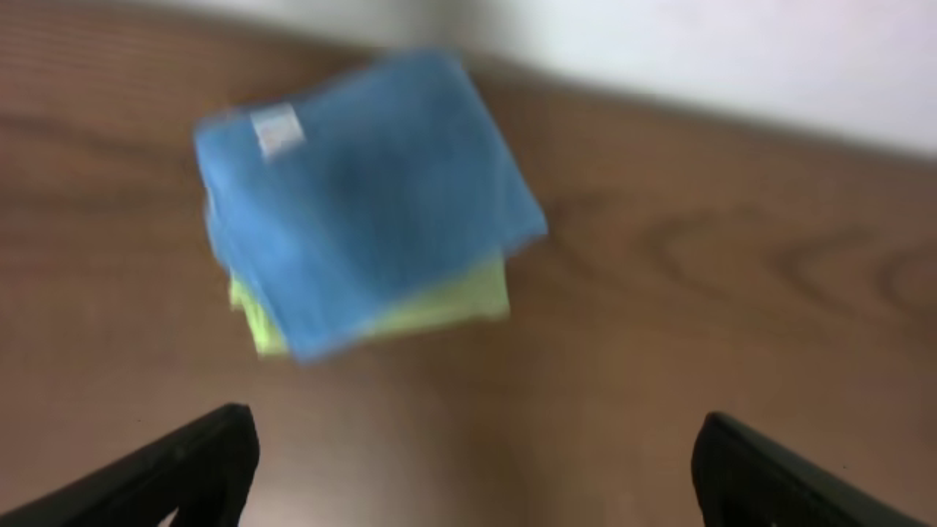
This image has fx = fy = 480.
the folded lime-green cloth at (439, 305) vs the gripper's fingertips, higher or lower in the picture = higher
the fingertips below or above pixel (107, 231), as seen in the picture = below
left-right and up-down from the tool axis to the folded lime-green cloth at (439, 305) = 1.8 centimeters left and 6.9 centimeters down
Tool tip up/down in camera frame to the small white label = up
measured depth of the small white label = 22.4 centimeters
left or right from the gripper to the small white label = left
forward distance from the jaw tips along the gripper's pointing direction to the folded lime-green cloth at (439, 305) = 16.5 centimeters
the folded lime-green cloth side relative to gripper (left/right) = left
